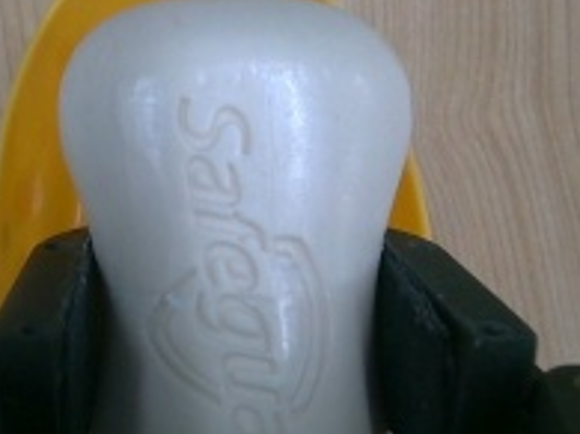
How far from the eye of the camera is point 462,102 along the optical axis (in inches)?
7.29

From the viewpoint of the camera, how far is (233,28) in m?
0.085

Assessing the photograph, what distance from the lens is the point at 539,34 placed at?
0.634 ft

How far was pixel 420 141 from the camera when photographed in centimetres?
18.1

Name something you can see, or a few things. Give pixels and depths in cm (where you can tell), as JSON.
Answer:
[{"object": "waisted soap bar", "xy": [236, 322], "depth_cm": 8.1}, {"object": "small orange plastic bowl", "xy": [43, 209]}]

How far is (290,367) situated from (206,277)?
0.015m

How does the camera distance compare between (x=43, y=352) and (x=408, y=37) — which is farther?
(x=408, y=37)

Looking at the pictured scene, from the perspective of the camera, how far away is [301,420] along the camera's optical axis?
8.1 cm

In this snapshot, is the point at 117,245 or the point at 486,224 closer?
the point at 117,245

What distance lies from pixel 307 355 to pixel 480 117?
0.401 feet

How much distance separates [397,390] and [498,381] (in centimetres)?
1.7

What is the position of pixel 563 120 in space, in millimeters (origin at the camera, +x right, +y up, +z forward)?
(73, 26, 192)

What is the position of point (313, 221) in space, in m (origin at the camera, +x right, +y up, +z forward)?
(0.003, -0.001, 0.085)

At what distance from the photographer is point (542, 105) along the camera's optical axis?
0.626ft

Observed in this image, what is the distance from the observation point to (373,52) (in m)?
0.092

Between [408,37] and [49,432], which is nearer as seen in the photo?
[49,432]

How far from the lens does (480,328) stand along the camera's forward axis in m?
0.075
